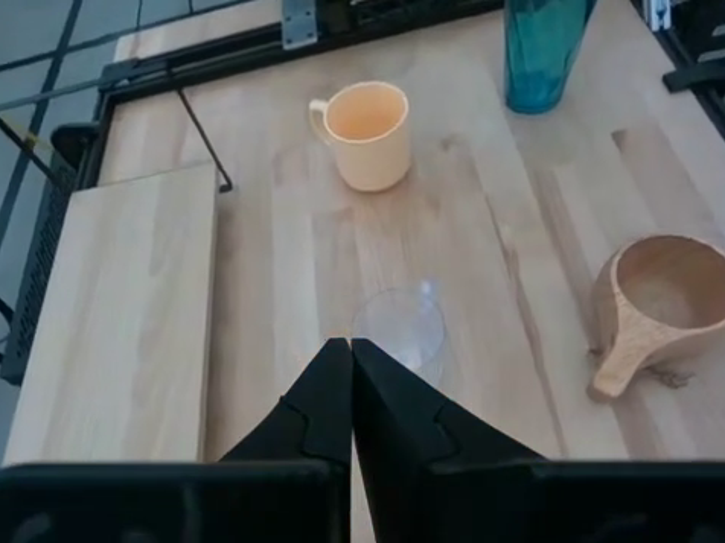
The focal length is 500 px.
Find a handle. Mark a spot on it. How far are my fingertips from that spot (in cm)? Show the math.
Where the fingertips would meet: pixel (351, 364), depth: about 11.0 cm
Handle: pixel (625, 358), depth: about 34.6 cm
Ahead = object depth - fingertip depth = 34.6 - 11.0 = 23.6 cm
Right of the fingertips: about 21.6 cm
Down from the fingertips: about 3.7 cm
Distance = sqrt(ahead^2 + right^2 + down^2) = sqrt(23.6^2 + 21.6^2 + 3.7^2) = 32.2 cm
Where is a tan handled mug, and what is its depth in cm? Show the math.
Pixel: (360, 119)
Edges: (357, 84), (362, 190)
Size in pixels = sqrt((362 - 357)^2 + (190 - 84)^2) = 106 px
Real size: about 11.0 cm
Distance = focal length * real size / size in pixels = 500 * 11.0 / 106 = 51.9 cm
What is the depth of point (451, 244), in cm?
49.8
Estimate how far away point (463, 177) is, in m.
0.54
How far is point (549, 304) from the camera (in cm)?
44.3
